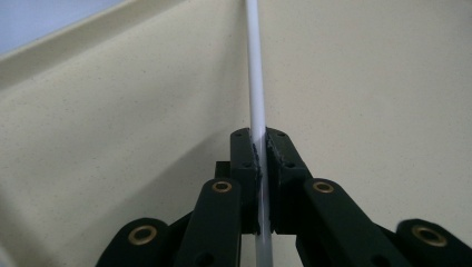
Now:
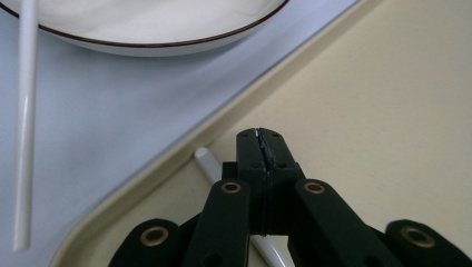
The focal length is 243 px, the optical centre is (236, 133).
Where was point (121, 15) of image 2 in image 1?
out of view
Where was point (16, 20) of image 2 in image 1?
out of view
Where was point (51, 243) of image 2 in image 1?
out of view
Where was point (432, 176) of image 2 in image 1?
[319, 79]
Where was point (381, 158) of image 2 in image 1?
[277, 62]
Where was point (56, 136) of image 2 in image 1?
out of view
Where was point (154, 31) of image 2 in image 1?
out of view
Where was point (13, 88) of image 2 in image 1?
out of view
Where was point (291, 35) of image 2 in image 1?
out of view
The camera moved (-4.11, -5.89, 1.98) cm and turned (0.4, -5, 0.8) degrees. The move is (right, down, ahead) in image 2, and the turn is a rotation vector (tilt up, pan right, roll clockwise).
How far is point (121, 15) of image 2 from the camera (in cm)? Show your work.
Same point in image 1: out of view, so can't triangulate
Estimated depth ≈ 13.8 cm
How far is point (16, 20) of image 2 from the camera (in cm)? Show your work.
Same point in image 1: out of view, so can't triangulate
Estimated depth ≈ 13.7 cm
